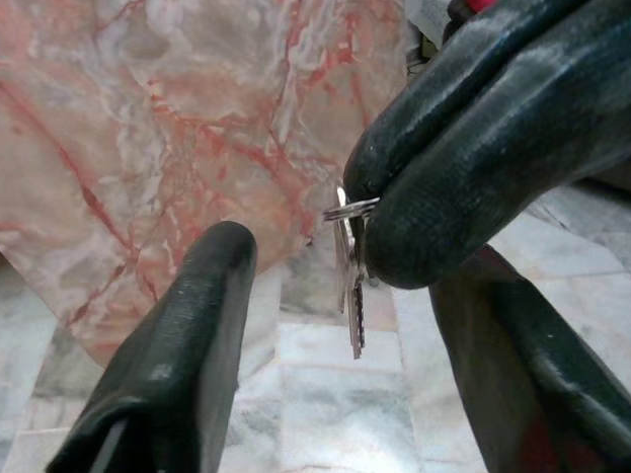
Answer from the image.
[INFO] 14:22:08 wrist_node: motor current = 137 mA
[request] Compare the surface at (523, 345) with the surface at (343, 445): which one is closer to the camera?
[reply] The surface at (523, 345) is in front.
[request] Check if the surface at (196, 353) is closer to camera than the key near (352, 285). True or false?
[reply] true
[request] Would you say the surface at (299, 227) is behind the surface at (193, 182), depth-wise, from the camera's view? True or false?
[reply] true
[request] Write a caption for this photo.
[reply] A black gripper holds a small set of keys beside a red-veined marbled surface.
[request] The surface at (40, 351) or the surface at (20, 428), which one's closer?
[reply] It looks like the surface at (20, 428) is nearer.
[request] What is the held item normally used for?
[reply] Opening locks
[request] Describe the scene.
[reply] Dark, glossy gripper fingers hold metal keys on a ring. Behind them is a pinkish-beige marbled surface with red veins. Below is a pale floor of marble-look tiles.
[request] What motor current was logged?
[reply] The logged motor current was 137 mA.
